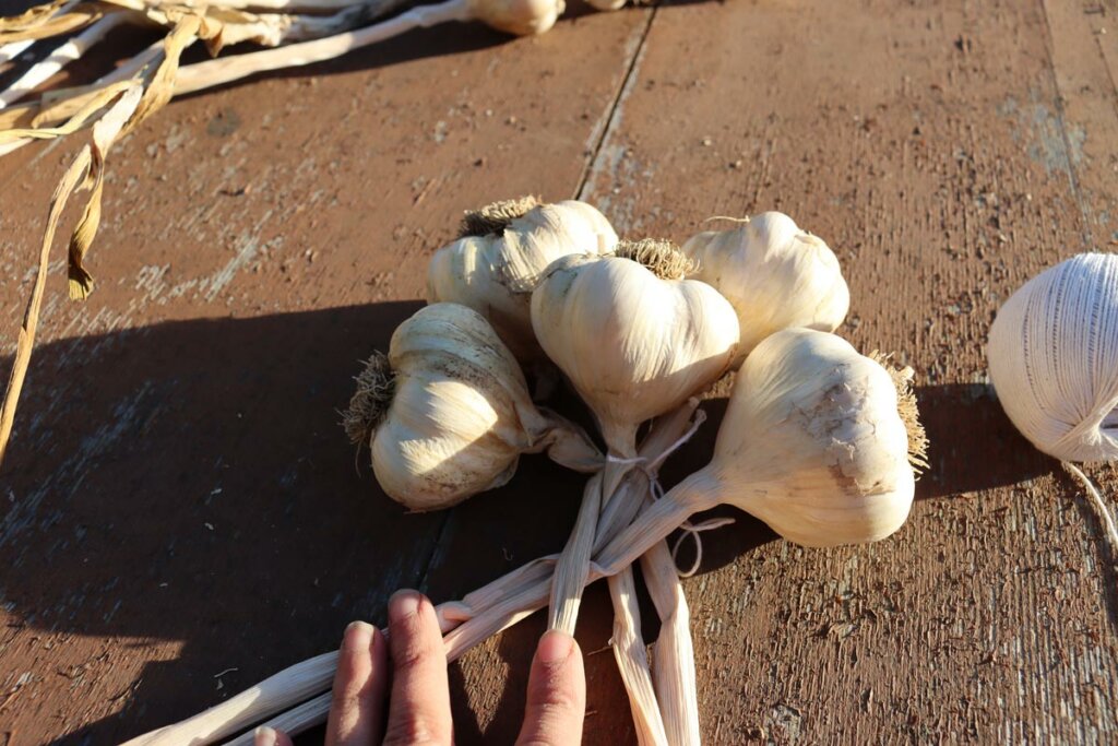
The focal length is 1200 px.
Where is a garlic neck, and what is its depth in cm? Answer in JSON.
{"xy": [659, 520], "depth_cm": 35.6}
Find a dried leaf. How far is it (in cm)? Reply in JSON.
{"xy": [98, 182], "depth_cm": 37.8}
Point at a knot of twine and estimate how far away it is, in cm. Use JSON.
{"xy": [659, 493], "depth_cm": 37.6}
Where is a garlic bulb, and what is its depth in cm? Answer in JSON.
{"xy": [804, 450], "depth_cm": 33.0}
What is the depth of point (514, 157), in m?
0.514
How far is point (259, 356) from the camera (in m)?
0.434
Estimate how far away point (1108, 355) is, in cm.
34.9
